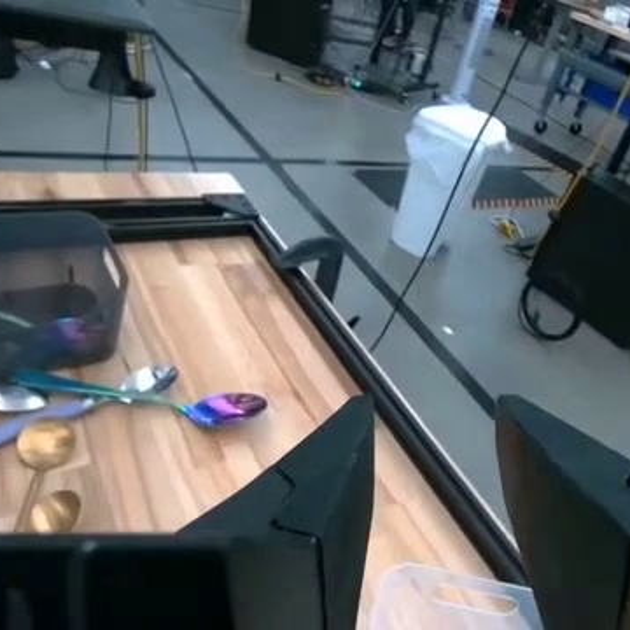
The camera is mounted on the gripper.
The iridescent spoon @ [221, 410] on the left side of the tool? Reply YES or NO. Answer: YES
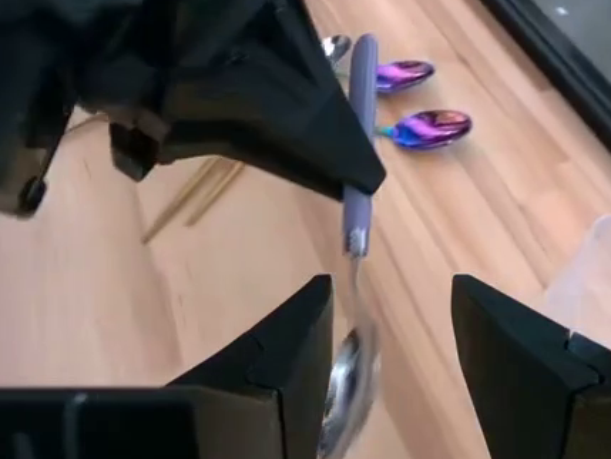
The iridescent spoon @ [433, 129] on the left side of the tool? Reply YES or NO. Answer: NO
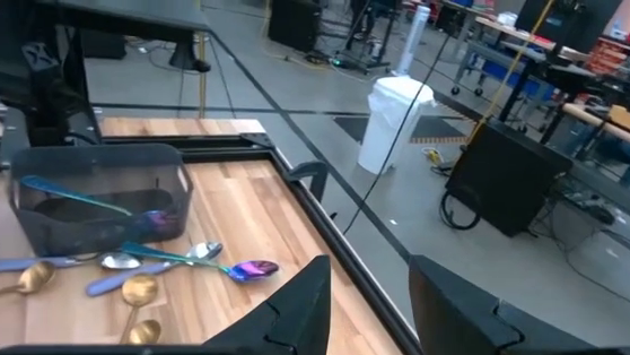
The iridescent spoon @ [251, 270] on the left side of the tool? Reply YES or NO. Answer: YES
